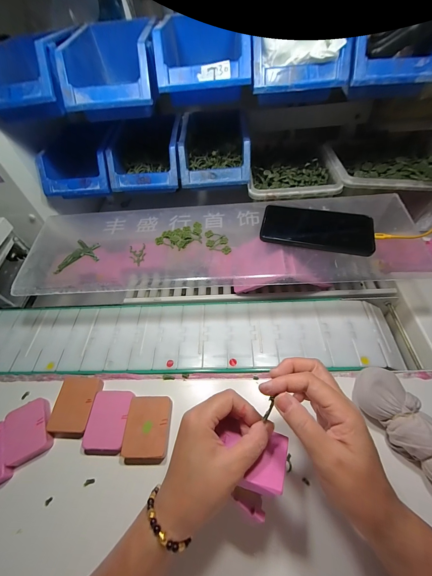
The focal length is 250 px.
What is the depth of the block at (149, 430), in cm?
32.5
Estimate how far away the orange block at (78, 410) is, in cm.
35.2
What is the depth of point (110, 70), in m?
0.345
